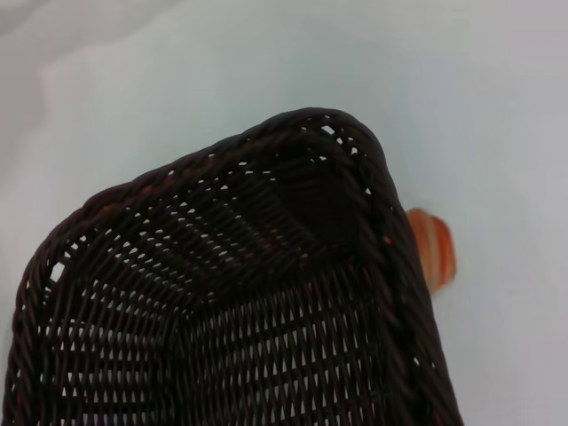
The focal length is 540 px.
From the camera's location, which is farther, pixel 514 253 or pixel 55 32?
pixel 55 32

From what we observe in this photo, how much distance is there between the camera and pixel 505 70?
0.369m

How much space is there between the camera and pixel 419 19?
1.295 ft

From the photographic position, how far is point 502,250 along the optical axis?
353 millimetres

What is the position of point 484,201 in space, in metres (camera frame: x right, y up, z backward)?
(0.129, 0.009, -0.361)

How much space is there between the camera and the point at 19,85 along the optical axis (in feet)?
1.677

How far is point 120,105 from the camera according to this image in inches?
18.58

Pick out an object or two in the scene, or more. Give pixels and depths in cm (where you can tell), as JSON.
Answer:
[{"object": "long bread", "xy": [432, 246]}, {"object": "basket", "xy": [222, 311], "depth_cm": 38.2}]

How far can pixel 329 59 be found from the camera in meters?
0.413

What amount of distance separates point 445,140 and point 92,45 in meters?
0.326

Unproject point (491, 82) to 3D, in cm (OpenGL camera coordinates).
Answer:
(13.8, 9.1, -37.1)

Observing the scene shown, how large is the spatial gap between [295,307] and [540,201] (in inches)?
6.79

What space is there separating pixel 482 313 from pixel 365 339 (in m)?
0.081

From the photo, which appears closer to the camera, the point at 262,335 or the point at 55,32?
the point at 262,335

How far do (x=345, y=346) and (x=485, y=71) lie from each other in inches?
8.27

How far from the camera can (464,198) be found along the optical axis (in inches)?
14.37

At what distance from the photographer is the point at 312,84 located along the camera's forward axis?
1.359 ft
